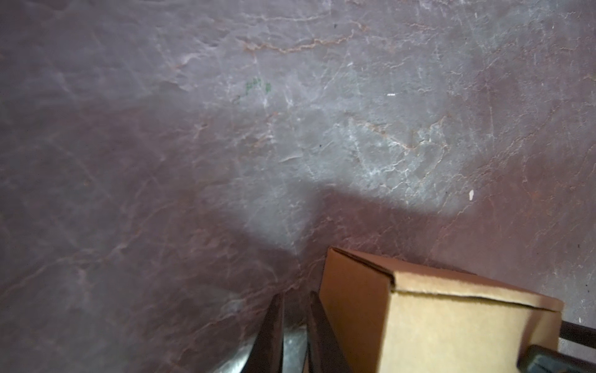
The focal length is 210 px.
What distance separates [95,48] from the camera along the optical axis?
75 mm

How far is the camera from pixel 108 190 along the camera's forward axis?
76 millimetres

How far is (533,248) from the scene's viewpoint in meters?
0.192

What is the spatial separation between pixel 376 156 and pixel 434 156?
0.051 m

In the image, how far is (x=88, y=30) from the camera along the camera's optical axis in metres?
0.074

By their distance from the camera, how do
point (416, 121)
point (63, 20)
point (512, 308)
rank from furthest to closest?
point (416, 121) → point (512, 308) → point (63, 20)

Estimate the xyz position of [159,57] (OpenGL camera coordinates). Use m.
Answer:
(-0.053, 0.047, -0.082)

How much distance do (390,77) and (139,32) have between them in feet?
0.417

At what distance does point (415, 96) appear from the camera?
0.446ft

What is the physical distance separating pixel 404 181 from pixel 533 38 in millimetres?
210

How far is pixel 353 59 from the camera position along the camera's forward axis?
0.117m

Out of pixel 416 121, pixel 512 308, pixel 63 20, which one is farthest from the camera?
pixel 416 121

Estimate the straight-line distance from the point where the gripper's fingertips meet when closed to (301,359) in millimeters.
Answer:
31

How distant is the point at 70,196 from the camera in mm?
72

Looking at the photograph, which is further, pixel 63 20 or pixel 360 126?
pixel 360 126

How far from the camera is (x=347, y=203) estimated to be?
115 millimetres

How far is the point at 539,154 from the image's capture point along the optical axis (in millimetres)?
198

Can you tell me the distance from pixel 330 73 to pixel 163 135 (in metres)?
0.085

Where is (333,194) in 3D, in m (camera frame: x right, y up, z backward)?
(0.020, -0.005, -0.111)

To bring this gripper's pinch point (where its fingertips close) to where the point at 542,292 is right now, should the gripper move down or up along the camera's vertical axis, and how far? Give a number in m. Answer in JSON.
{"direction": "down", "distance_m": 0.043}

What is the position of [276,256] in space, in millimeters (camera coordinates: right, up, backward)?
(-9, -31, -99)

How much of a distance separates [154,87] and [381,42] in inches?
4.85

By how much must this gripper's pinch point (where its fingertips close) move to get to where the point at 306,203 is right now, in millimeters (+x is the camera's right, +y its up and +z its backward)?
(6, 42, -11)

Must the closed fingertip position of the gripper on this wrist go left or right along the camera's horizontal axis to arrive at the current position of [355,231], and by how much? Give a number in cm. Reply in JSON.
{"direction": "right", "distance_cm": 3.4}

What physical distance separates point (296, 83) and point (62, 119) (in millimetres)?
90

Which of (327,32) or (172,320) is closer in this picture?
(172,320)
